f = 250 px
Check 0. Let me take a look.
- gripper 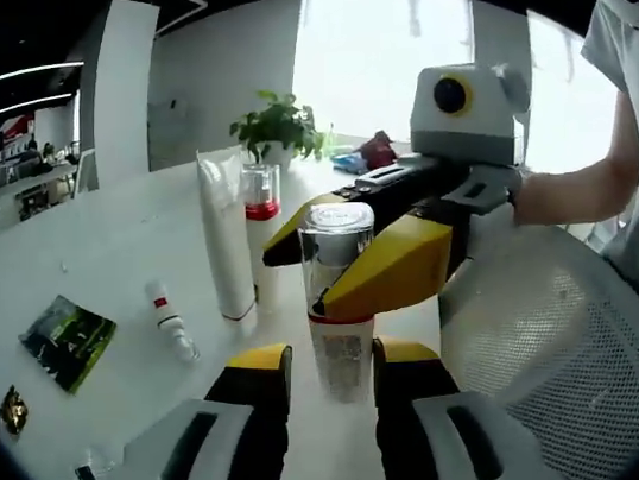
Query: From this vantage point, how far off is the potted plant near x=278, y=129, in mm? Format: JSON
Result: {"estimate_mm": 913}
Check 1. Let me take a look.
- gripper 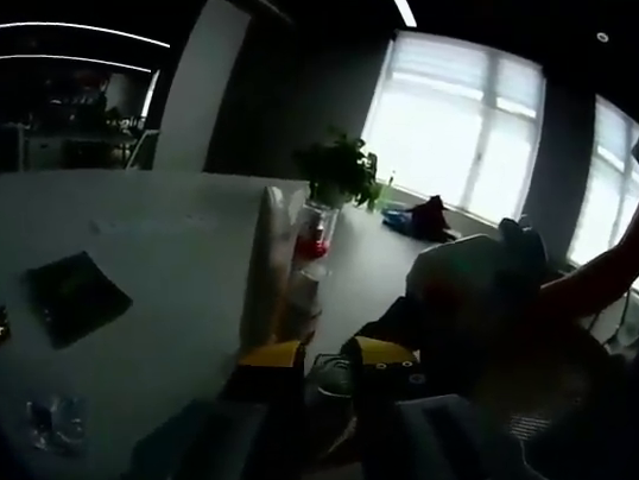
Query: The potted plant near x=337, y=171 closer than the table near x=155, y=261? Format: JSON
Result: {"estimate": false}
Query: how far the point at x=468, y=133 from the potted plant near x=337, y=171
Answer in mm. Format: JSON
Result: {"estimate_mm": 1884}
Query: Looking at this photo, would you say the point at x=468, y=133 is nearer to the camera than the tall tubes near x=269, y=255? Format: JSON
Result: {"estimate": false}
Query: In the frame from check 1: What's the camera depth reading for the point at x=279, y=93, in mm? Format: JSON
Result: {"estimate_mm": 2841}
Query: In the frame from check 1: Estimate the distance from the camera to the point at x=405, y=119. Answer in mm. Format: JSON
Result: {"estimate_mm": 2293}
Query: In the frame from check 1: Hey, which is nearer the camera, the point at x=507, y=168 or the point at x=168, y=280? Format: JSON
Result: {"estimate": "point at x=168, y=280"}
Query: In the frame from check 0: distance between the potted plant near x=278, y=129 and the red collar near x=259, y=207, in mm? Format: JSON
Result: {"estimate_mm": 795}
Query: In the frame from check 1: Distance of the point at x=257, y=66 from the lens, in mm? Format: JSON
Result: {"estimate_mm": 2957}
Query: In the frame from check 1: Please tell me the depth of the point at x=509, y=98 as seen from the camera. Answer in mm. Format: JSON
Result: {"estimate_mm": 1686}
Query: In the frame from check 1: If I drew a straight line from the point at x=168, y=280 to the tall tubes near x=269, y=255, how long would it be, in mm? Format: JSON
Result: {"estimate_mm": 220}
